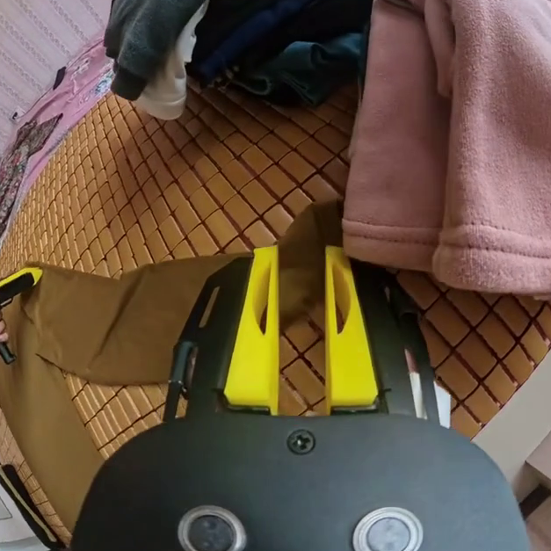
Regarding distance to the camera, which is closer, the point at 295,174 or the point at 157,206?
the point at 295,174

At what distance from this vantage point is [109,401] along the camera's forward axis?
22.5 cm

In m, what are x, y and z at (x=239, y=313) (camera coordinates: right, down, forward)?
(-0.013, 0.013, 0.085)

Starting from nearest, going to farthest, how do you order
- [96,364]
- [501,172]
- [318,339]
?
[501,172] → [318,339] → [96,364]

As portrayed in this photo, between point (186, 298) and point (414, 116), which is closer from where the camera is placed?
point (414, 116)

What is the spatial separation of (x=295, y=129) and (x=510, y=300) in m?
0.236

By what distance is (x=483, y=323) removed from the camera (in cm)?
13.5

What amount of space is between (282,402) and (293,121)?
0.246 meters

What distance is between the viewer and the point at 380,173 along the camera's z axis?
0.095m

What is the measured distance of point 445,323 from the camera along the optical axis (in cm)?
14.6

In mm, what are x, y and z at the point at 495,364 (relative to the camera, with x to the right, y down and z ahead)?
(155, 69, 127)

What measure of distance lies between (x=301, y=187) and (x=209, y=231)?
0.090 meters

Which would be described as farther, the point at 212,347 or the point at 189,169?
the point at 189,169

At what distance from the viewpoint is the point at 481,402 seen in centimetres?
12.7

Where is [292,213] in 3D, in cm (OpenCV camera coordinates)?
(1.3, -5.0, 19.4)

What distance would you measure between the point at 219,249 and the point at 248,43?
0.573ft

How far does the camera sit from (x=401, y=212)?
0.088 meters

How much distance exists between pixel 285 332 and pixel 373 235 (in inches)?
4.20

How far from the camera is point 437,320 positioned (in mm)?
148

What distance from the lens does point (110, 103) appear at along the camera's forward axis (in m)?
0.362

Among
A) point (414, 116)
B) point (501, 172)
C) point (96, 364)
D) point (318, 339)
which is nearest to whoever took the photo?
point (501, 172)

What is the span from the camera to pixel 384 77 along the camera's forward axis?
0.295 feet

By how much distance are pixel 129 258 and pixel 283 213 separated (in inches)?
6.90
